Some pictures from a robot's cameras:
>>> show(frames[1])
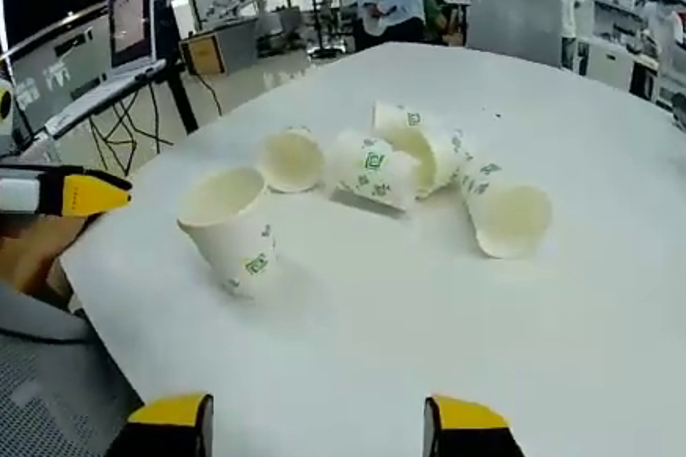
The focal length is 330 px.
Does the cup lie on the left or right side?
left
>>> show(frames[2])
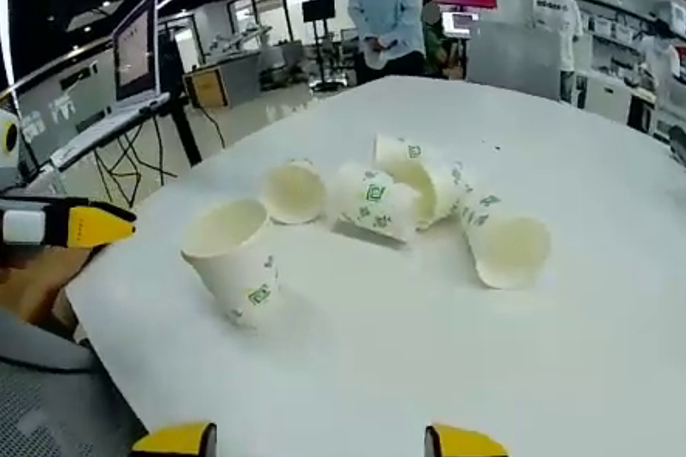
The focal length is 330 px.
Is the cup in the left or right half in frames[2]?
left
